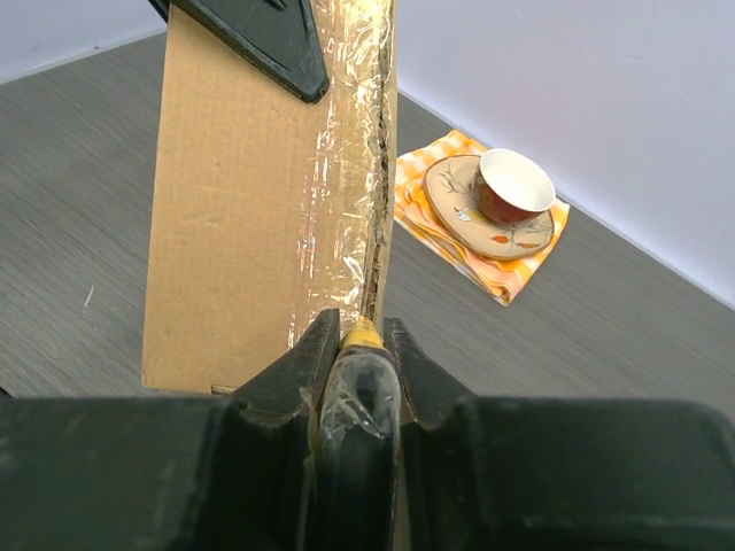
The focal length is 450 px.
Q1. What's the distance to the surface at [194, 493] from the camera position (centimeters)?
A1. 3.2 centimeters

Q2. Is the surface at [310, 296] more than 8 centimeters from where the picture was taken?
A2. yep

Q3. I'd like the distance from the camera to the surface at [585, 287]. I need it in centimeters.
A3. 64.2 centimeters

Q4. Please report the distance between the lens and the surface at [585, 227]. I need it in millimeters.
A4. 724 millimeters

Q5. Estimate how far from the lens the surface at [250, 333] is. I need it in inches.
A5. 7.8 inches

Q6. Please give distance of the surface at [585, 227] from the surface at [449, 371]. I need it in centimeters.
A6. 38.8 centimeters

